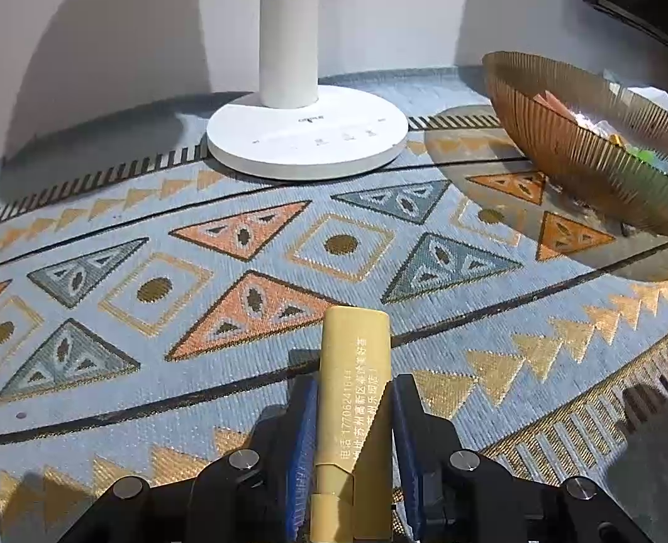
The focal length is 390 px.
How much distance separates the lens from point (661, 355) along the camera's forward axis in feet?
0.495

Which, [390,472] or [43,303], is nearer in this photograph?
[390,472]

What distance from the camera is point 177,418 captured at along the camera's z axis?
0.132m

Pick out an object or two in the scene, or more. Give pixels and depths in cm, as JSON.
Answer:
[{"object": "yellow tube", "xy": [355, 408], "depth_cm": 11.1}]

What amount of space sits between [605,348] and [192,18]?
1.300 ft

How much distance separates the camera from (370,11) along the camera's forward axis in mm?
323

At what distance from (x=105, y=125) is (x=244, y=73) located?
14.5 cm

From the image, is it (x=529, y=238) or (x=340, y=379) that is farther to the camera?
(x=529, y=238)

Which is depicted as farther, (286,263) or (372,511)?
(286,263)

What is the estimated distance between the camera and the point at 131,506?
0.198 ft

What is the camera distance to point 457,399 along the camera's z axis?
0.462 ft

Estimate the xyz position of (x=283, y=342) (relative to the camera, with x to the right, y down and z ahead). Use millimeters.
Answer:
(-21, 30, 159)

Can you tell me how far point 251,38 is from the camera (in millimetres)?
312

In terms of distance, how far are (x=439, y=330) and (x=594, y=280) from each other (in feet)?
0.365

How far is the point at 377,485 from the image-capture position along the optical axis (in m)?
0.098

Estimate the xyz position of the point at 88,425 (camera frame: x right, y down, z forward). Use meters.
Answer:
(-0.100, 0.061, 0.125)

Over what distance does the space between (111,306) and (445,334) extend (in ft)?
0.523

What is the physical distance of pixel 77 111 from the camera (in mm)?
293
